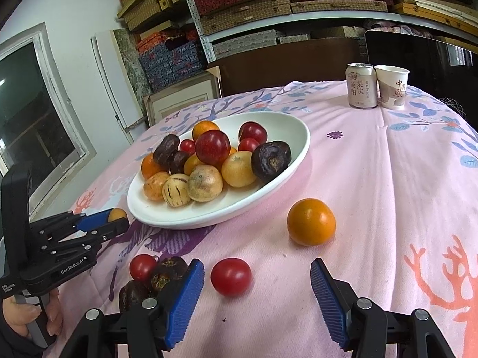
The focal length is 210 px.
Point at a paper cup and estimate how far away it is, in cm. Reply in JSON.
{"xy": [392, 77], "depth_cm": 27.0}
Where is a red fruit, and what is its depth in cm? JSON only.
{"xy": [212, 146], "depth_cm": 20.5}
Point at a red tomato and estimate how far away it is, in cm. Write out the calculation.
Position in the image: (231, 274)
Endpoints: (210, 277), (251, 277)
Span in the image = 251 - 210 = 41 px
Real span: about 3.0 cm
Distance = focal length * real span / span in the image = 210 * 3.0 / 41 = 15.4 cm
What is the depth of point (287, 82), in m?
1.019
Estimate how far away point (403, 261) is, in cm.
12.7
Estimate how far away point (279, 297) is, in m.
0.141
